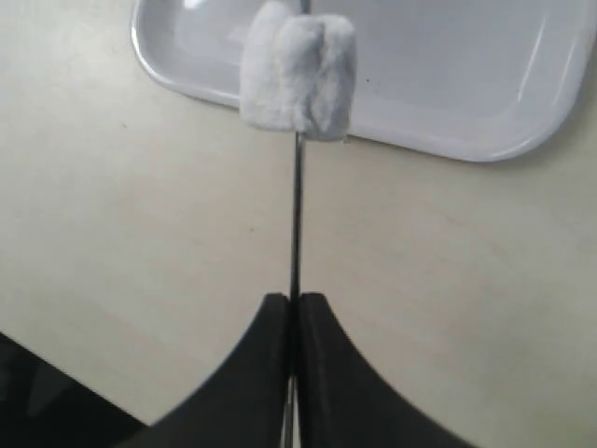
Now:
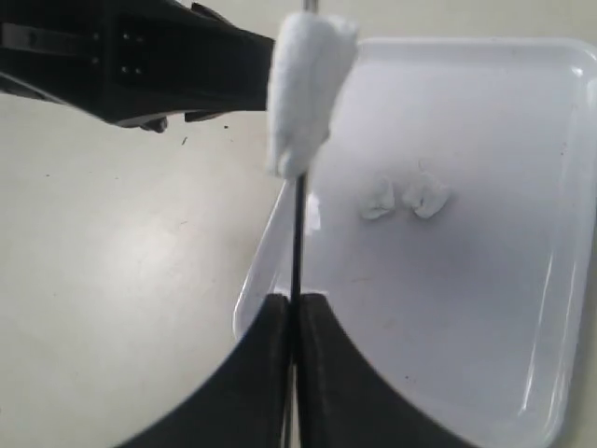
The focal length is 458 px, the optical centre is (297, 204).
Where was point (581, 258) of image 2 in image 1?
out of view
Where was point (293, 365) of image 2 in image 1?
on the gripper
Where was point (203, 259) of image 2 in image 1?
out of view
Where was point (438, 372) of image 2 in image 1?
[411, 73]
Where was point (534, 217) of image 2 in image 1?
out of view
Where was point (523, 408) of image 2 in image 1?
[519, 100]
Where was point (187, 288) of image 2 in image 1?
[76, 13]
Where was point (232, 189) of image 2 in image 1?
out of view
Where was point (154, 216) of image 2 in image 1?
out of view
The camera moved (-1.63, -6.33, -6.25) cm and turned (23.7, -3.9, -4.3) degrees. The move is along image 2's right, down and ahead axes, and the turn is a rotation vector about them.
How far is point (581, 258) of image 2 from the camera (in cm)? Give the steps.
Match in image 1: out of view, so can't triangulate
Depth ≈ 25.3 cm
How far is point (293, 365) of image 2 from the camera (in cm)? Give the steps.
Match in image 1: it moves with the camera, so can't triangulate
Depth ≈ 10.2 cm
